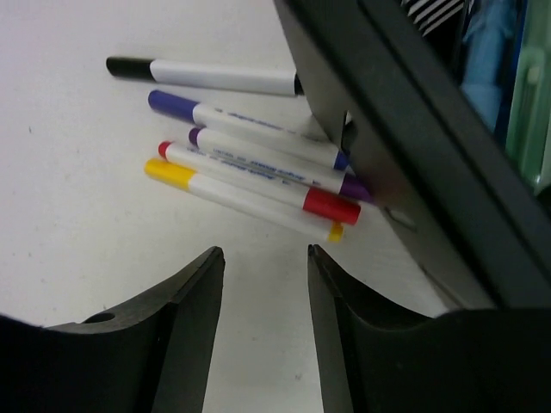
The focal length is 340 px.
[request] How far into the scene is the red-capped marker seen at column 316, row 201, counting from the camera? (Unit: metres)
[reply] 0.189 m.
[request] In this wrist-cam shot, is the red-capped marker seen at column 316, row 201 on the left or the right side of the fingers?
[reply] Right.
